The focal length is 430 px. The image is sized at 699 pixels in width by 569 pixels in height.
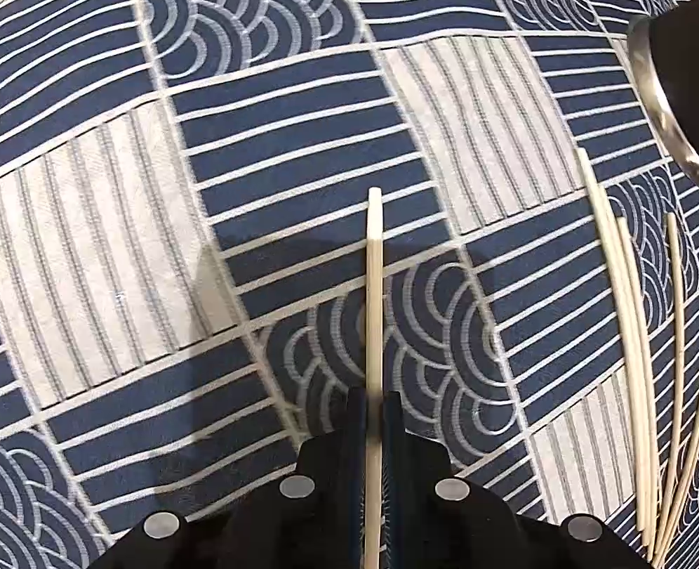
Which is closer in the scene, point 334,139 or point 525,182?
point 334,139

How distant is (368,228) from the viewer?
13.7 cm

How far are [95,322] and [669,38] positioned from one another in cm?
29.4

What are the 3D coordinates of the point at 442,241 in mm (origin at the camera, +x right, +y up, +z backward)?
(31, 15, -144)

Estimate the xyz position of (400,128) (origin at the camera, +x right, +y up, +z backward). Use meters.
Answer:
(0.017, 0.054, -0.143)

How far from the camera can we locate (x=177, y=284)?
11.9 centimetres

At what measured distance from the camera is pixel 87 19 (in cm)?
11.3

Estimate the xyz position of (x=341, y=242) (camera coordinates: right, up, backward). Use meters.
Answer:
(-0.003, 0.013, -0.134)

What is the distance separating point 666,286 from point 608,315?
2.14 inches

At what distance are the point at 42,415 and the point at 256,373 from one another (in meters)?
0.071

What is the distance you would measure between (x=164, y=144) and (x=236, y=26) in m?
0.051

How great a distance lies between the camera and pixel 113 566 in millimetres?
51

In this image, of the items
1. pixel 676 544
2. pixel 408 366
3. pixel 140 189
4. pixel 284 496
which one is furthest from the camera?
pixel 676 544

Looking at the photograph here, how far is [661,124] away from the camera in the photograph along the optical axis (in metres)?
0.188

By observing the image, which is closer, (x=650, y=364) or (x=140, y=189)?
(x=140, y=189)

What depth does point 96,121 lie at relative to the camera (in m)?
0.114

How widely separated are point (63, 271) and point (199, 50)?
83mm

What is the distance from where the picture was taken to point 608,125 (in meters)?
0.176

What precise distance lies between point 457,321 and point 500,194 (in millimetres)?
51

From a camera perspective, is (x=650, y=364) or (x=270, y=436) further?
(x=650, y=364)

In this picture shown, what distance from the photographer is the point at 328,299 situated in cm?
13.2

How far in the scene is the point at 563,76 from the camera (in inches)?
6.70

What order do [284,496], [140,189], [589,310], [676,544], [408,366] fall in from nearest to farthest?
[284,496], [140,189], [408,366], [589,310], [676,544]
